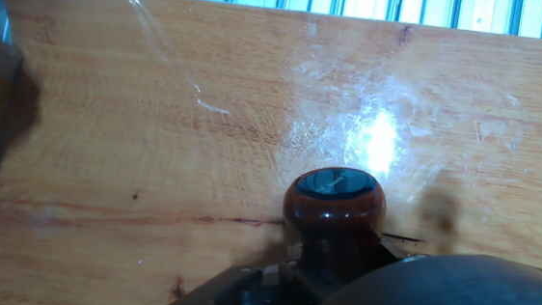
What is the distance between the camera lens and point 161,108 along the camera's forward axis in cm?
37.1

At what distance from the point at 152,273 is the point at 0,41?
0.24 meters

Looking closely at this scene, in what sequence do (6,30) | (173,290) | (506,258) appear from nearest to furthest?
(506,258) → (173,290) → (6,30)

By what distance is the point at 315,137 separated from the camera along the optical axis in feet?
1.16

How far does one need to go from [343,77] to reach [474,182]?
0.421 feet

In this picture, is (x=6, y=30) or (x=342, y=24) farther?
(x=6, y=30)

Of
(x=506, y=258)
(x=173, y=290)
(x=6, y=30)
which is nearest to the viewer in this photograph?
(x=506, y=258)

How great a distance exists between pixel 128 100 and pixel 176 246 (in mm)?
131

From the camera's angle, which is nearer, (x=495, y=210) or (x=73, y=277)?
(x=495, y=210)

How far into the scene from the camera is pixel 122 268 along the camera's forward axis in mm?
366

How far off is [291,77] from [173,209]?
14.8 cm

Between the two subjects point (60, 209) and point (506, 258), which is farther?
point (60, 209)

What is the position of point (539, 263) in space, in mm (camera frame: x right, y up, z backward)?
(197, -81, -324)

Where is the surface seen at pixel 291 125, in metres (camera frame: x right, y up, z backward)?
(0.017, 0.022, -0.355)

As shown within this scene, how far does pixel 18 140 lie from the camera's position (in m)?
0.39

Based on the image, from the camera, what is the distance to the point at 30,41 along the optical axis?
391 mm

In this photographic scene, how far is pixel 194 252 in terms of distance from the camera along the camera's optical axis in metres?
0.36

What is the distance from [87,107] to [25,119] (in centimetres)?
5.9

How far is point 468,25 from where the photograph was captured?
344 millimetres

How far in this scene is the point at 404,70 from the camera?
0.35m

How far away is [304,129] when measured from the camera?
0.35 m

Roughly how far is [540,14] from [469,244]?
18.5 cm

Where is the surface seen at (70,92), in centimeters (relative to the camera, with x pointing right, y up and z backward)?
(-17.6, 5.3, -38.3)
